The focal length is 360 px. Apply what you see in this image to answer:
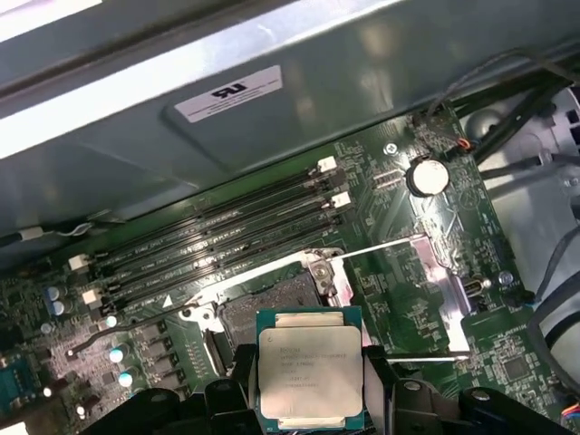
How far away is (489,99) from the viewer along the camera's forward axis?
0.223 meters

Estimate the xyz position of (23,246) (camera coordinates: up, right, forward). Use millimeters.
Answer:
(-12, -133, 179)

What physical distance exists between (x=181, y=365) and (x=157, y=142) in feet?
0.486

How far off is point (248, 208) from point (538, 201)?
18.0 cm

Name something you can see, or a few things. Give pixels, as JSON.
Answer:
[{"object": "cpu cover", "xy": [444, 286]}]

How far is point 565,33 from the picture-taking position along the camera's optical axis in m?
0.178

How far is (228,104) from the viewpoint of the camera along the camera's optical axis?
107 millimetres

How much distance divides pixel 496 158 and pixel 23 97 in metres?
0.241

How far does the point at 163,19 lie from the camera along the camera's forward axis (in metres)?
0.062

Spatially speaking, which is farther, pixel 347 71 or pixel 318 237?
pixel 318 237

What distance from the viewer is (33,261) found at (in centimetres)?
21.3

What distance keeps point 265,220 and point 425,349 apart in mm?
120

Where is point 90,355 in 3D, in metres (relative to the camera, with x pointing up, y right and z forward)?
(-0.080, -0.118, 0.212)

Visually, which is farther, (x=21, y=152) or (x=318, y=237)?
(x=318, y=237)

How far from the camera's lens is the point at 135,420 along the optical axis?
95mm

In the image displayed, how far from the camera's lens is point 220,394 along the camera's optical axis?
0.107 metres

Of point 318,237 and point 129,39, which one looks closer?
point 129,39

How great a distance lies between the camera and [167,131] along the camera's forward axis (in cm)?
10.9
